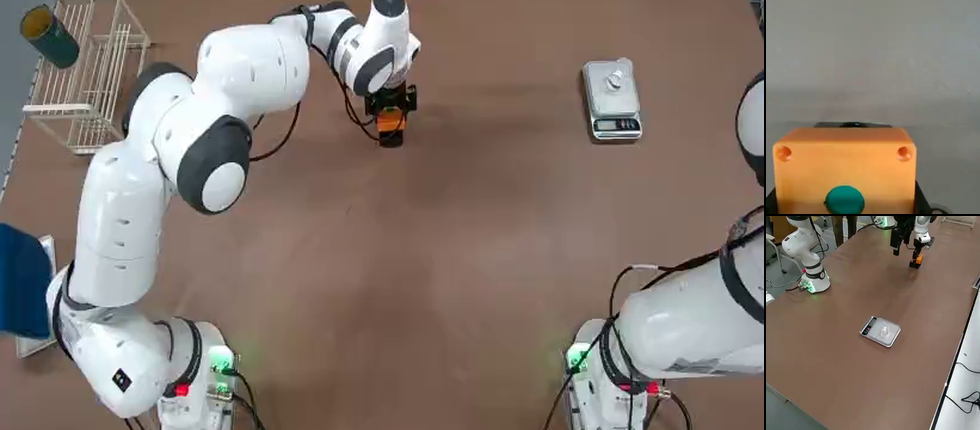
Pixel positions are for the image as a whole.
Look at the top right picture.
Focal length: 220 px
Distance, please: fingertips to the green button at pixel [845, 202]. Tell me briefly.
roughly 1.5 inches
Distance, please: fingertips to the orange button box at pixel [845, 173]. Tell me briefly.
roughly 1.7 inches
